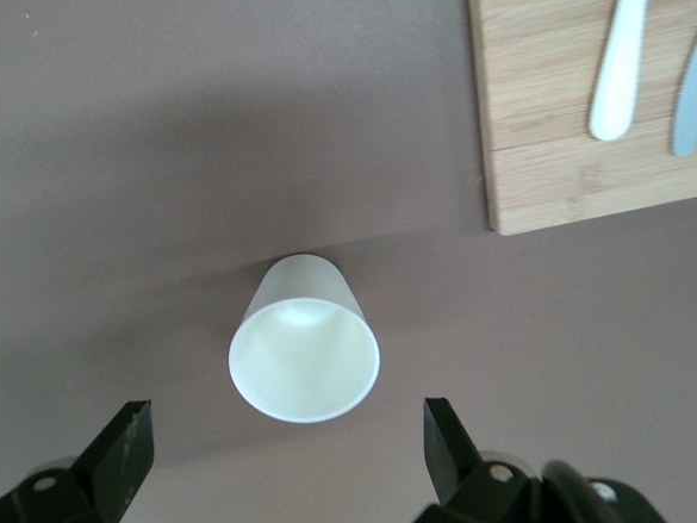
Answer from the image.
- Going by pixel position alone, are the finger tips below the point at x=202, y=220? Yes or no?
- Yes.
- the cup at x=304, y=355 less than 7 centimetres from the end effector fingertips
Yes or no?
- no
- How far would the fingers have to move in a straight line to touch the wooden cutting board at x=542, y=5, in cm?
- Measured at the fingertips, my distance to the wooden cutting board at x=542, y=5 is 23.6 centimetres.
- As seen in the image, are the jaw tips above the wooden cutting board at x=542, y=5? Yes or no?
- No.
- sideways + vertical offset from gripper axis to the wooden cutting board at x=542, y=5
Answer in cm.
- The in-plane displacement from the gripper axis to the wooden cutting board at x=542, y=5 amounts to 13.0 centimetres right and 17.2 centimetres up.
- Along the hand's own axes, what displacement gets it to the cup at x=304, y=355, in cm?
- The hand-frame displacement from the fingertips to the cup at x=304, y=355 is 0.3 centimetres right, 3.0 centimetres down and 12.9 centimetres forward.
